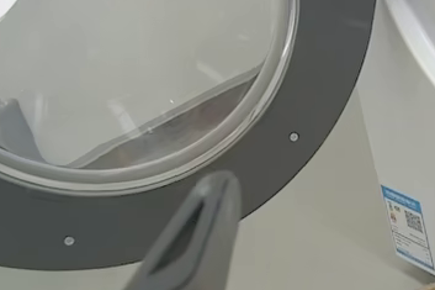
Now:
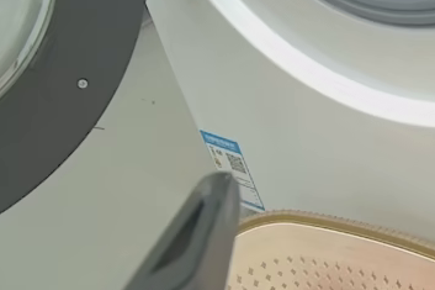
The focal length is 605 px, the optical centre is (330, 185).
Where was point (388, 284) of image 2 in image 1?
out of view
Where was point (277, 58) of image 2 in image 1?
out of view
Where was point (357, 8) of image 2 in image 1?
out of view
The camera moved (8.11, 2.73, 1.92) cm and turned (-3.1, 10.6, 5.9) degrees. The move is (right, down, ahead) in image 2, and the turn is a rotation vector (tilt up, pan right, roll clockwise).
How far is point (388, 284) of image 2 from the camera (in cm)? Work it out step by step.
In image 1: out of view, so can't triangulate
Depth by eye ≈ 56.6 cm
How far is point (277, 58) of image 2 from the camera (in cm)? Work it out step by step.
In image 1: out of view, so can't triangulate
Depth by eye ≈ 56.4 cm
